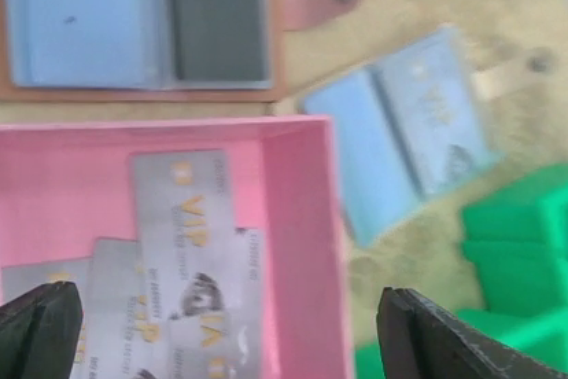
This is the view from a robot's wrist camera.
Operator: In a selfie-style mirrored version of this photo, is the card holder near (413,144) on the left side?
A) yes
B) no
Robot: A)
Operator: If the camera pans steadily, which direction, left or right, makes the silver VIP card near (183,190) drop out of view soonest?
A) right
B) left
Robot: A)
